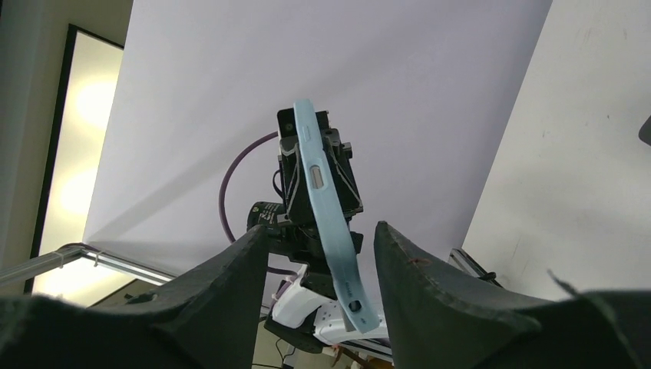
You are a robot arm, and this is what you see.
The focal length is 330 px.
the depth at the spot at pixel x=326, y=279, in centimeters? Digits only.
41
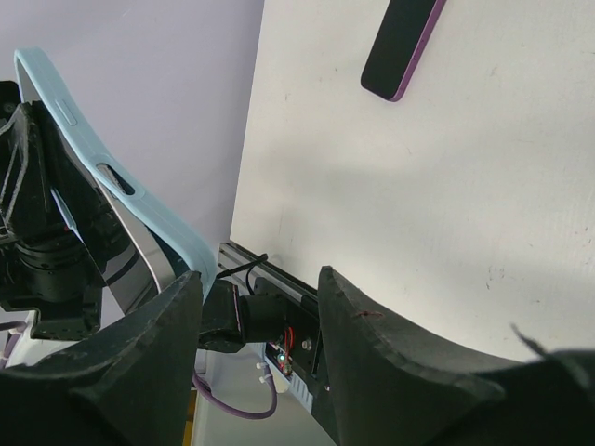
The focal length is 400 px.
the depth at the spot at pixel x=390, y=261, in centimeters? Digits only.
39
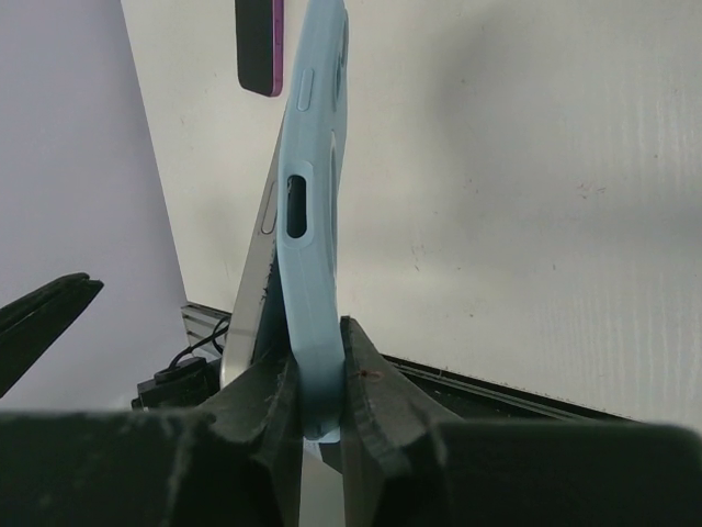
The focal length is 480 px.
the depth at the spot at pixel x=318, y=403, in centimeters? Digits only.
11
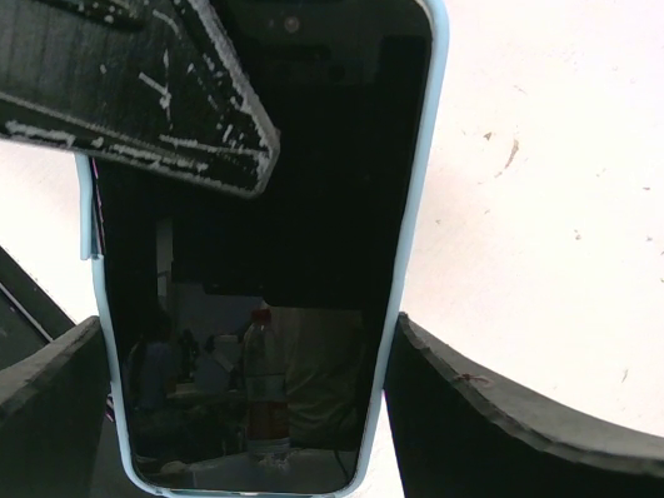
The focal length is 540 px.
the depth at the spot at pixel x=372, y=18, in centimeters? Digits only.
10
